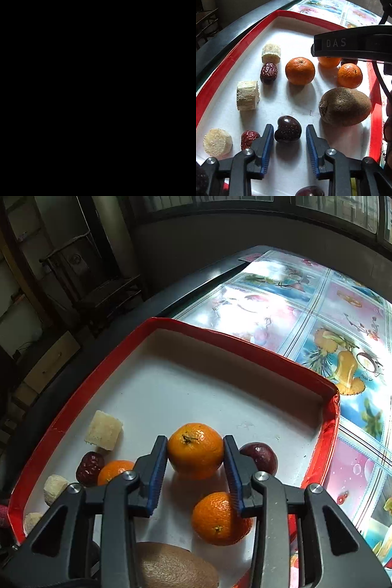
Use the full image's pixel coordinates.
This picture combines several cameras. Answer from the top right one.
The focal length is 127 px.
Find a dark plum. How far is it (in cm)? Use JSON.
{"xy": [288, 129], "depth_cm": 10.9}
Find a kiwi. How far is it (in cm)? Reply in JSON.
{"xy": [345, 106], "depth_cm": 10.6}
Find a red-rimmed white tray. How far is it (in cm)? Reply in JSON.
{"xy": [201, 98], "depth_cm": 11.6}
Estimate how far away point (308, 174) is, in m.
0.109
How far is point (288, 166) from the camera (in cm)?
11.2
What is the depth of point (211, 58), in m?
0.171
